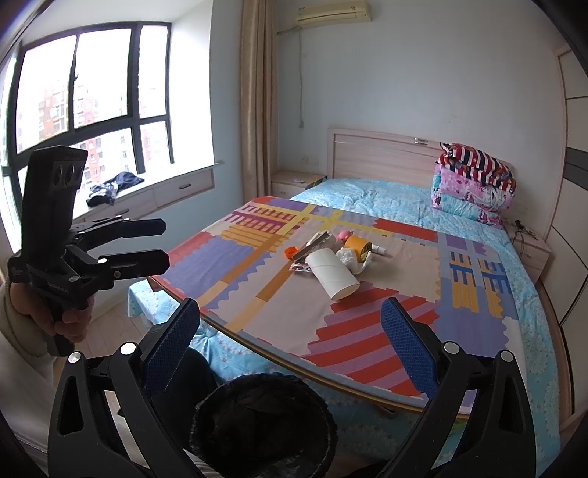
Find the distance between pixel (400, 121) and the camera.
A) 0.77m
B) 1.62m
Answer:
B
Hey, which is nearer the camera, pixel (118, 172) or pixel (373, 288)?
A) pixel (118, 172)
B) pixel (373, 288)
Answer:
B
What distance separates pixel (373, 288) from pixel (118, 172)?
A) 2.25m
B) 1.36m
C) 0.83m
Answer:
A
